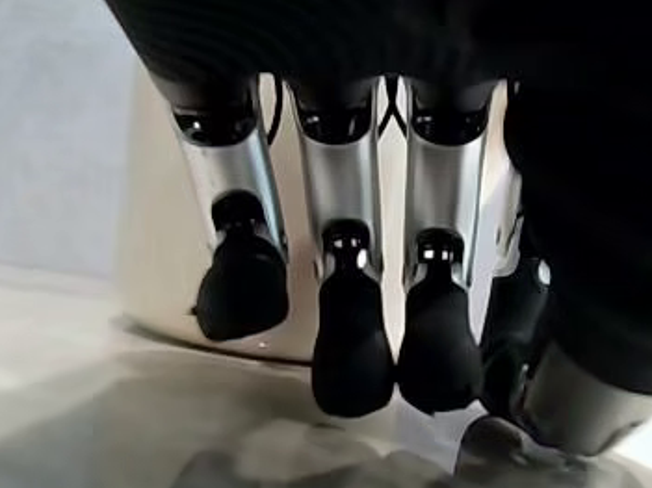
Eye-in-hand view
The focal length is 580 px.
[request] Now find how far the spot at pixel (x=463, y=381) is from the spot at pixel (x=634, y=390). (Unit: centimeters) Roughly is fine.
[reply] About 4 cm.
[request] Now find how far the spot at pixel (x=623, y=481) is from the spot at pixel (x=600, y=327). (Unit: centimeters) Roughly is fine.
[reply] About 8 cm.
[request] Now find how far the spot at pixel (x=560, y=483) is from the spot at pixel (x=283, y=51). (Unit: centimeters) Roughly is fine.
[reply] About 11 cm.
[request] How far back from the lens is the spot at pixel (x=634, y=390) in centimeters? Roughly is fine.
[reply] The camera is 8 cm from the spot at pixel (x=634, y=390).
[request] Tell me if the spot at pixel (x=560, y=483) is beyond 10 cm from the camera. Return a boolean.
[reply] True
